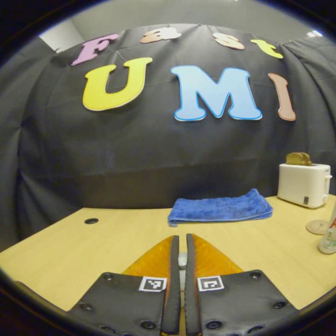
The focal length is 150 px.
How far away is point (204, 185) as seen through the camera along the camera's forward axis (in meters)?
0.589

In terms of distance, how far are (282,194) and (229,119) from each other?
0.444 metres

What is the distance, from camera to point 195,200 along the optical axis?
58.4cm

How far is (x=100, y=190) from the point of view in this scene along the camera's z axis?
614 millimetres

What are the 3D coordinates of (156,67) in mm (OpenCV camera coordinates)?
(-67, -548, 560)

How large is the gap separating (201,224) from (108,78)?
830 millimetres

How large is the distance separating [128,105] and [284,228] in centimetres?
75.9

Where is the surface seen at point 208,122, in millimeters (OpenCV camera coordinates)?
(161, -209, 564)

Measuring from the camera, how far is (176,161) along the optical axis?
0.581 metres

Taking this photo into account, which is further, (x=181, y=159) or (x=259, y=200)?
(x=181, y=159)

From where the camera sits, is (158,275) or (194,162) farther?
(194,162)

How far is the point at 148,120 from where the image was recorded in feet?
1.882

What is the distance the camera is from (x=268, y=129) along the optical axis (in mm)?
551

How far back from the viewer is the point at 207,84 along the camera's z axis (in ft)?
1.811

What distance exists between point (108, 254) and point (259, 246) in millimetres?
364

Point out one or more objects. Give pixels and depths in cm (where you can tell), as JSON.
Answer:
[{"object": "lid", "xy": [182, 260], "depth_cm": 8.4}, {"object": "round coaster", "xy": [318, 227]}]

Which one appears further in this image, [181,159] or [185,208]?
[181,159]

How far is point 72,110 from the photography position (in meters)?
0.577
